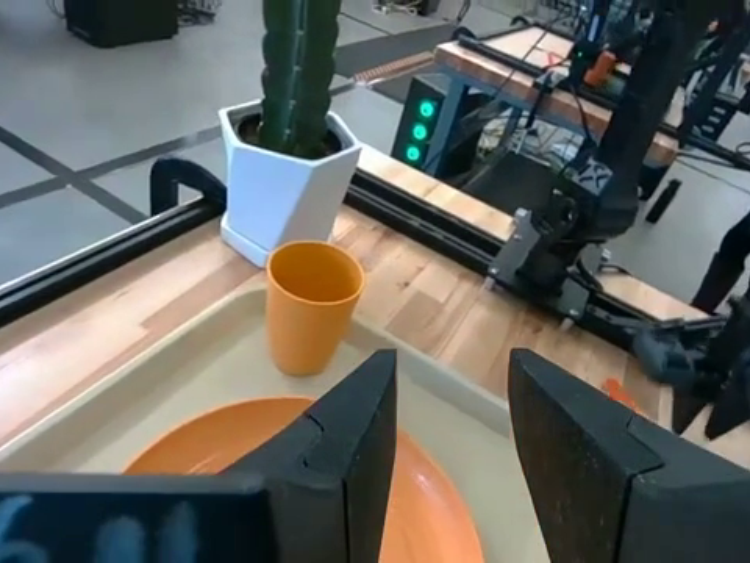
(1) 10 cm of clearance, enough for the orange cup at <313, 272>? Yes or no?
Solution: yes
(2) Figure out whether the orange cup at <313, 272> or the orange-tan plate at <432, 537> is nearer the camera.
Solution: the orange-tan plate
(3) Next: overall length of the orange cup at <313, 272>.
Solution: about 11.6 cm
